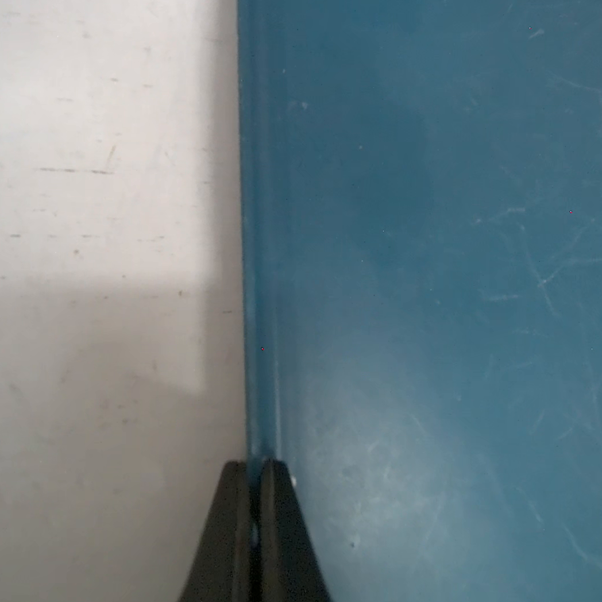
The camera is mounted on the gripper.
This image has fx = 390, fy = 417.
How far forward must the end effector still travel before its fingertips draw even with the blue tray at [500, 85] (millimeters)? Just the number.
60
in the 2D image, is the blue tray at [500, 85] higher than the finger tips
yes
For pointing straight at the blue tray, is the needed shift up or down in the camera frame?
up
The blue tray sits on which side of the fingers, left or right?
right
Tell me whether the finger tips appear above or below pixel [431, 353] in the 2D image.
below
